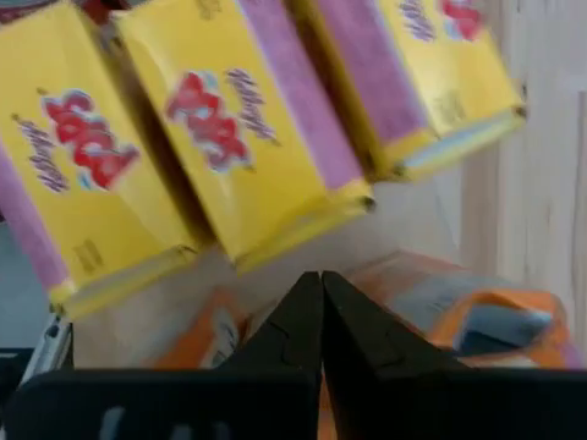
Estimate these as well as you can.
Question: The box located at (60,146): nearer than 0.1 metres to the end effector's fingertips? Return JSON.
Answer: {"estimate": true}

